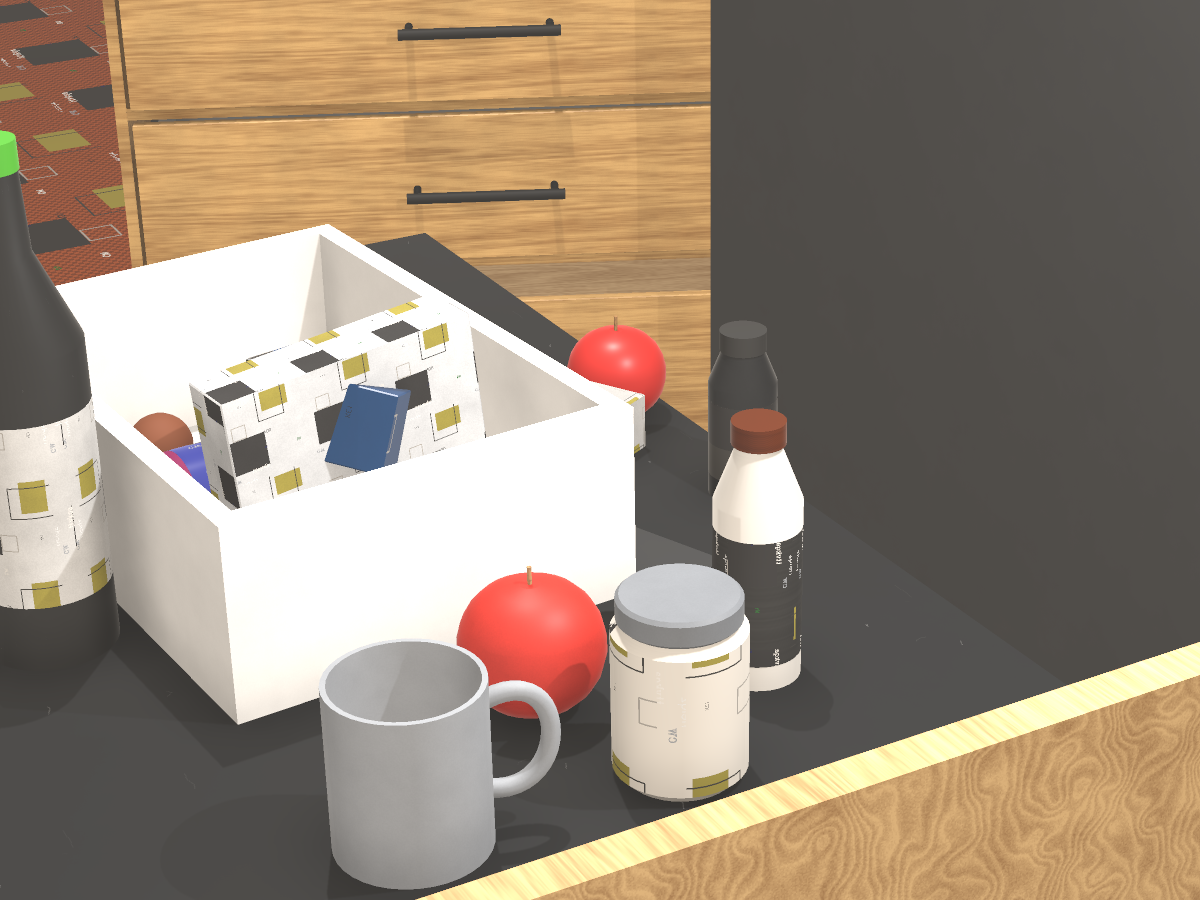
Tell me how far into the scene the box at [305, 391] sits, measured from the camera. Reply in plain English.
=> Roughly 134 cm.
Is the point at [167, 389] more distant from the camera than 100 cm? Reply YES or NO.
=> YES.
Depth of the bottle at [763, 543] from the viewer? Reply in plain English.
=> Maybe 127 cm.
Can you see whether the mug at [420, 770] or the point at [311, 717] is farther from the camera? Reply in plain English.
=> That's the point at [311, 717].
